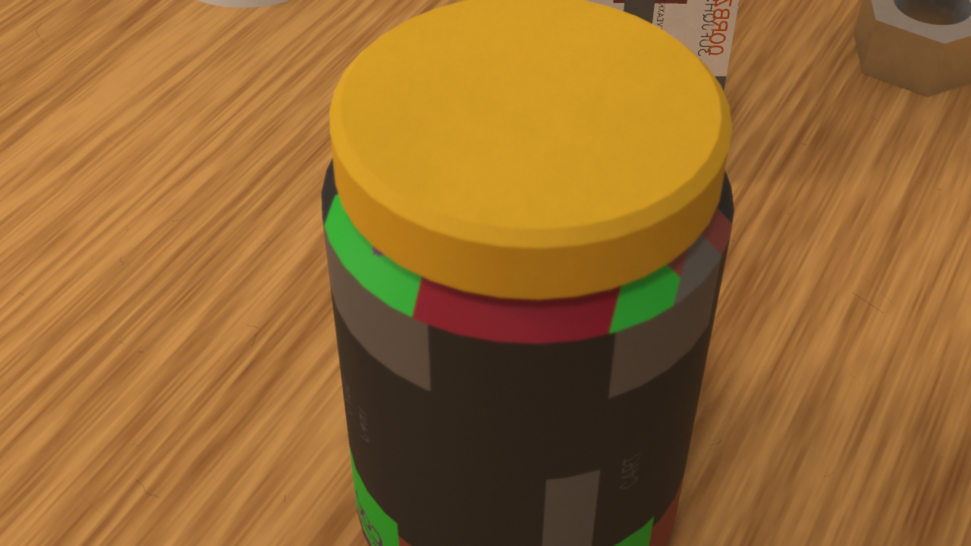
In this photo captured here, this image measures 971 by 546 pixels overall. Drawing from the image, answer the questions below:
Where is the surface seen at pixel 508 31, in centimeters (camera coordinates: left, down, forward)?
(-0.4, -4.3, 22.4)

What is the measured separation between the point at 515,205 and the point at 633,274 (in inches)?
0.87

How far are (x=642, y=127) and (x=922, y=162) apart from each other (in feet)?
0.662

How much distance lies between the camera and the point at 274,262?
1.136 ft

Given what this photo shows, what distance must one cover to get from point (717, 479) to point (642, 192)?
12.3cm

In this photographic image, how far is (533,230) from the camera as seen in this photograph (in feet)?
0.615

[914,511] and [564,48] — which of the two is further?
[914,511]

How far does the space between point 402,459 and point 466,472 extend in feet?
0.047

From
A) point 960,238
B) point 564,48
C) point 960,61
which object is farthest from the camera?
point 960,61

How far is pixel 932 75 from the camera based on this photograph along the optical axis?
0.394 metres

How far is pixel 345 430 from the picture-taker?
0.305m

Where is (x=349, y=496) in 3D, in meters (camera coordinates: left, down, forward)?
(0.031, 0.052, 0.292)

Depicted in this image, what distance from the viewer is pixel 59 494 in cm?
29.2

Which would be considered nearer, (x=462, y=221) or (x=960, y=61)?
(x=462, y=221)

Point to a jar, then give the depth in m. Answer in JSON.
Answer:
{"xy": [524, 272], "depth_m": 0.191}

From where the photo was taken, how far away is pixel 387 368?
0.711 ft

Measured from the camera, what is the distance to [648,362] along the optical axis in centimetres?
21.0

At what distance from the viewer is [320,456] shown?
300 mm
